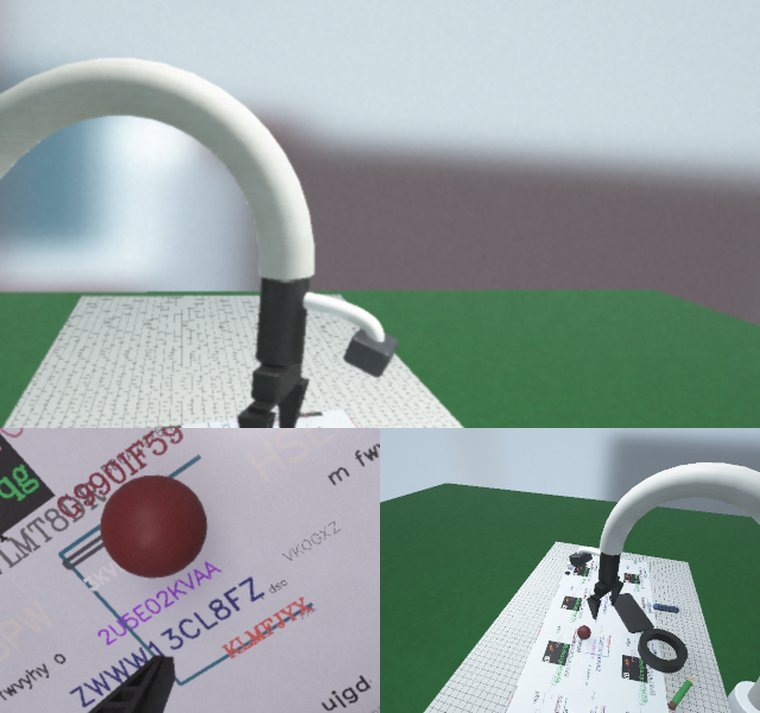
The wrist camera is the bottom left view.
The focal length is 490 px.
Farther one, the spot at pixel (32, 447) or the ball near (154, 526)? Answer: spot at pixel (32, 447)
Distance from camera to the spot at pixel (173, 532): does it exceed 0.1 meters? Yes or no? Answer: yes
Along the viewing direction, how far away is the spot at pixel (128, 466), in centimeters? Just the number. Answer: 18.7
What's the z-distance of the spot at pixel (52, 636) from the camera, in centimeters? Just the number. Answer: 22.4
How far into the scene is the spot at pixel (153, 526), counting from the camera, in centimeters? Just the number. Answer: 15.8
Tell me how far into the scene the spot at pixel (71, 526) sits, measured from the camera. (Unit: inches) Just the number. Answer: 7.9
